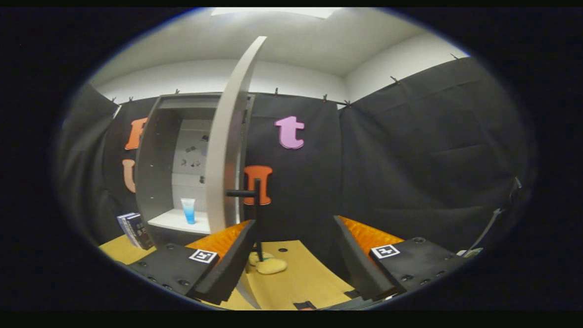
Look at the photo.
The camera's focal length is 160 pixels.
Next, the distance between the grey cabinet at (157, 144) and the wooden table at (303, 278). roughly 98.6 cm
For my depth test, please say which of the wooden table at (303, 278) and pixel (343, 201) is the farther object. pixel (343, 201)
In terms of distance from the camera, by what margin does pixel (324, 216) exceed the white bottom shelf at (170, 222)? roughly 63.1 cm
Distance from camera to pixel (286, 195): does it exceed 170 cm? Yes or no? no
